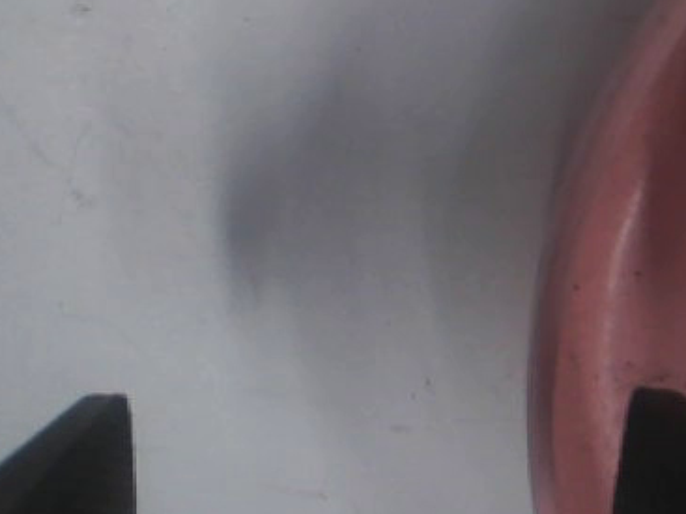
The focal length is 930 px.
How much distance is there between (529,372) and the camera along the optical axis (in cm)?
16.9

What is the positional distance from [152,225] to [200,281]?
0.044 feet

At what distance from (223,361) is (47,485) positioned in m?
0.08

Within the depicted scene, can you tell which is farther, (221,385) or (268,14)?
(221,385)

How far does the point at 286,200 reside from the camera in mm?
168

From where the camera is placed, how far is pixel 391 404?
0.588 ft

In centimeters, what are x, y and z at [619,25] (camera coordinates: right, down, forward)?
(4.7, -3.9, 15.6)

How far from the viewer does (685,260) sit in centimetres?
15.5

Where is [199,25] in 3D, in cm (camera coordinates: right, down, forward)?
(-2.5, -4.0, 15.9)

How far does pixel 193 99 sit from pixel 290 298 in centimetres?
4.0

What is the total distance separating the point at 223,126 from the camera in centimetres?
16.4

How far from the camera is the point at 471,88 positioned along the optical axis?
16.1 cm

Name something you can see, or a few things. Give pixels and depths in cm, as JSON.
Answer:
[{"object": "pink plate", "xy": [600, 275], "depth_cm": 15.7}]

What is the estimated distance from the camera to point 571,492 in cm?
16.5

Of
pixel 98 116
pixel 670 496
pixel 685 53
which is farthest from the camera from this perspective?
pixel 98 116

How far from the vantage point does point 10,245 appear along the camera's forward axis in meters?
0.17

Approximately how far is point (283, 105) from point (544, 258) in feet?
0.18

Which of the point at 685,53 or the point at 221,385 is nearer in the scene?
the point at 685,53
